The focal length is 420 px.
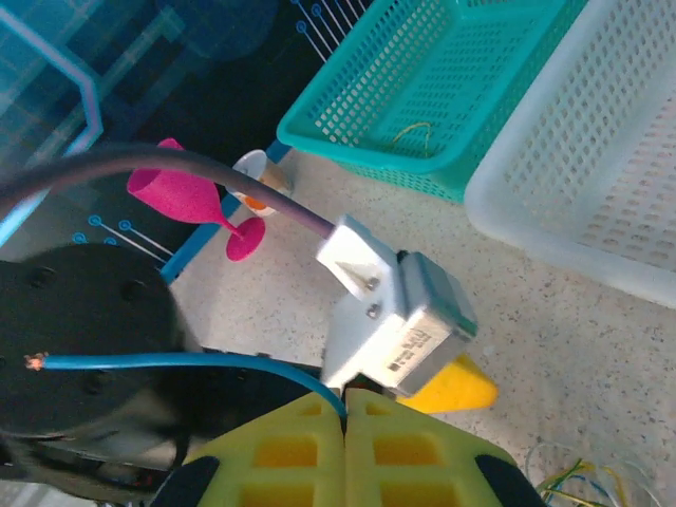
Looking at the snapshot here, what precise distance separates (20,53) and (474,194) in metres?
0.574

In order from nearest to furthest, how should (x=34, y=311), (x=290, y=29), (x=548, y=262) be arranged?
(x=34, y=311) → (x=548, y=262) → (x=290, y=29)

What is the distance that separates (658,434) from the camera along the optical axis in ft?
0.811

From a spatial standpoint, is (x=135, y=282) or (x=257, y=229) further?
(x=257, y=229)

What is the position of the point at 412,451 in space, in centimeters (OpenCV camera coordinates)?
(1.3, 3.4, 7.3)

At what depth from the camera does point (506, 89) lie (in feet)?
1.037

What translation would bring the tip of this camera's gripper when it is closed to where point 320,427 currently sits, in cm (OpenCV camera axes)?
(-0.5, -0.5, -2.0)

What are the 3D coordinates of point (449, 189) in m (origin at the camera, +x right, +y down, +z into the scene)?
(0.100, -0.062, 0.376)

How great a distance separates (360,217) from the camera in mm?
490

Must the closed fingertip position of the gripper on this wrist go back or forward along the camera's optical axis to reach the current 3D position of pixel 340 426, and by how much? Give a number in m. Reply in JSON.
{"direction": "back", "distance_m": 0.019}

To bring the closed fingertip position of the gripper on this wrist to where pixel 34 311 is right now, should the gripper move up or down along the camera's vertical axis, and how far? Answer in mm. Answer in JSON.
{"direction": "up", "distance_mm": 19}

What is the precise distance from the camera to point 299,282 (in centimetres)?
49.1

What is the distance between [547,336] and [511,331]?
2.6 cm

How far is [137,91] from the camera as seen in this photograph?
0.586 metres

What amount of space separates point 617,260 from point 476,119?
0.504 ft

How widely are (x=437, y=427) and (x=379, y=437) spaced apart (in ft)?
0.034

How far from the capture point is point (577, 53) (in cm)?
30.2

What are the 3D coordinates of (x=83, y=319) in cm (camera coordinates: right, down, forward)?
(-7.4, 1.8, 11.8)

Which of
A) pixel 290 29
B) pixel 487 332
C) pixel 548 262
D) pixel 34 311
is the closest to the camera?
pixel 34 311

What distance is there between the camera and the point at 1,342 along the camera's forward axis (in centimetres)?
11.2

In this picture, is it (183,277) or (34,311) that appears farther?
(183,277)

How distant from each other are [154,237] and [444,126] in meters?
0.497

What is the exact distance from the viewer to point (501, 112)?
0.328m

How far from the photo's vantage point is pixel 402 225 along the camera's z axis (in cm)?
44.7

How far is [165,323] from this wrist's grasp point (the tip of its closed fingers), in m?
0.061

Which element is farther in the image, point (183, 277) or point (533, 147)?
point (183, 277)

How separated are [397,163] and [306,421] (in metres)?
0.290
